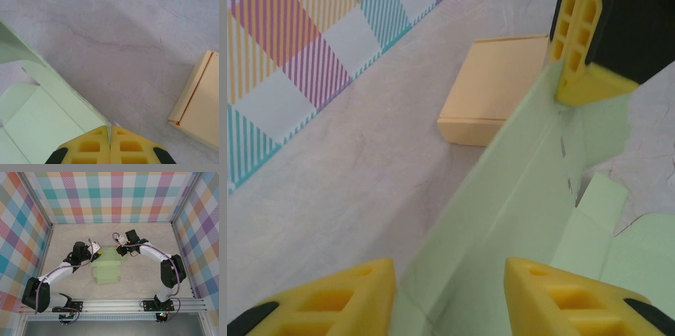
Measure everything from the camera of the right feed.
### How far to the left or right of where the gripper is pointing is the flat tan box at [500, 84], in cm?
Right 6.1 cm

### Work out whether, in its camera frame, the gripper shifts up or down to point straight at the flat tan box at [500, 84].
Up

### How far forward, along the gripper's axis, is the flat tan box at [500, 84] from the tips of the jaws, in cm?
About 25.6 cm

